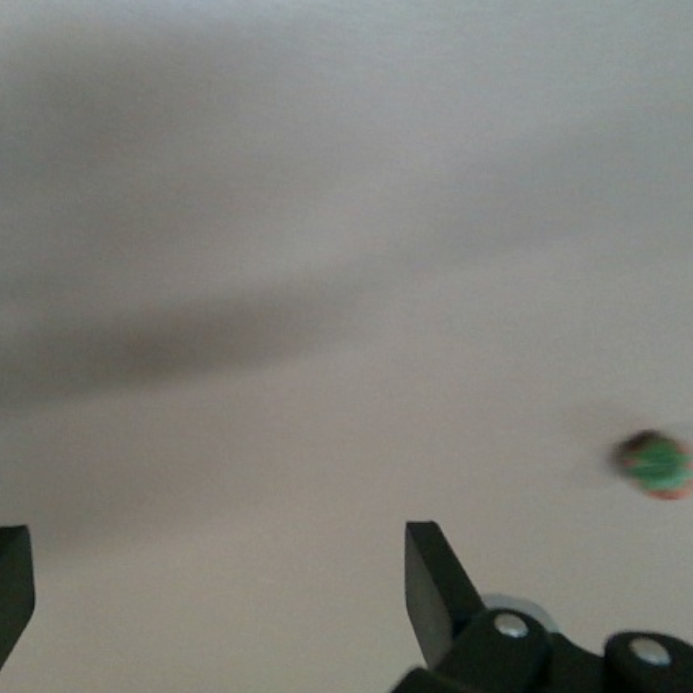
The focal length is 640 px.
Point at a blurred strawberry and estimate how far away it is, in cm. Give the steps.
Pixel: (654, 466)
Opposite edges: (639, 490), (674, 437)
Size in pixels = √((674 − 639)² + (490 − 437)²) = 64 px
Actual size ≈ 3.4 cm
Distance from the camera = focal length × actual size / size in pixels = 640 × 3.4 / 64 = 34.0 cm
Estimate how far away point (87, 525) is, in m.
0.337
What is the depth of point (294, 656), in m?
0.393
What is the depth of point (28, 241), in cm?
26.8
